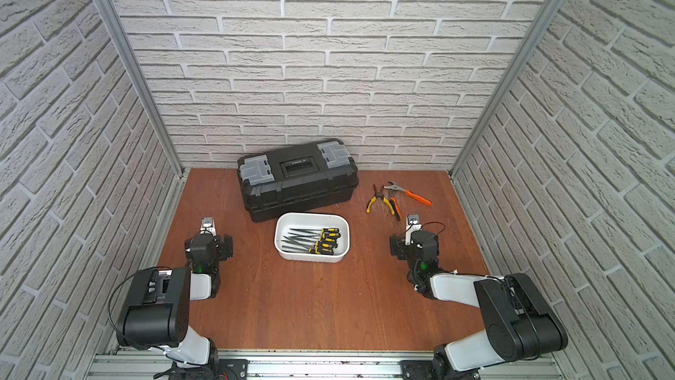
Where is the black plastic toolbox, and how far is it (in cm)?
(319, 174), 98.0 cm
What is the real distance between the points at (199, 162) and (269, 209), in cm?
47.1
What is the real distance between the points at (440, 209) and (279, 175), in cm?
63.1
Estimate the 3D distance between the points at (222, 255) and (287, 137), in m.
0.53
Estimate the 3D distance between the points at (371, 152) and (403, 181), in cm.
17.7
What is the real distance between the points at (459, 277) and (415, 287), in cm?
13.0
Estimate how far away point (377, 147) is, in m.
1.19
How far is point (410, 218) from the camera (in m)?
0.83
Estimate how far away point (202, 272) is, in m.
0.75
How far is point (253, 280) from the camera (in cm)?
92.5
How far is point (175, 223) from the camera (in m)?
1.07
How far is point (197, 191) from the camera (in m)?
1.18
